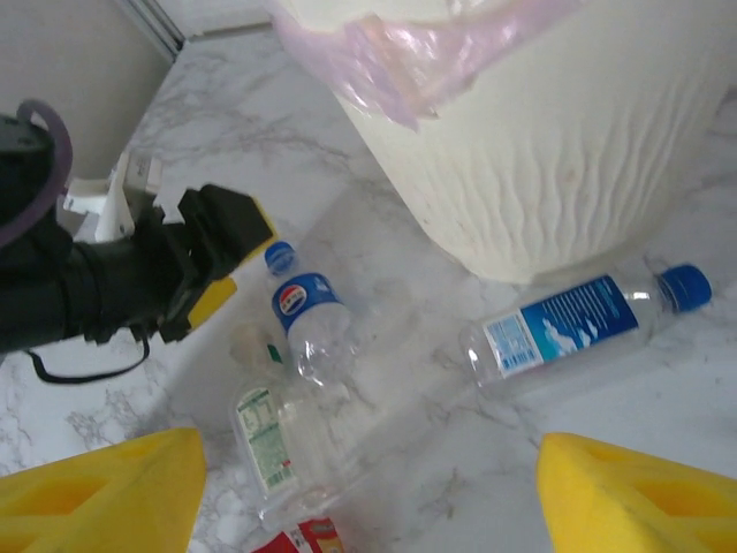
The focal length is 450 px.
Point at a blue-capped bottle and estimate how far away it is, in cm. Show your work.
Pixel: (615, 308)
Opposite edges: (468, 365), (707, 281)
Apparent span = sqrt((707 - 468)^2 + (365 - 281)^2) = 253 px
Physical span ≈ 16.2 cm
Distance = focal length * physical span / apparent span = 450 * 16.2 / 253 = 28.8 cm
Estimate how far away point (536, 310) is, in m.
0.307
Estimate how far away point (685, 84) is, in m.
0.194
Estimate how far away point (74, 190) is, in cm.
32.7
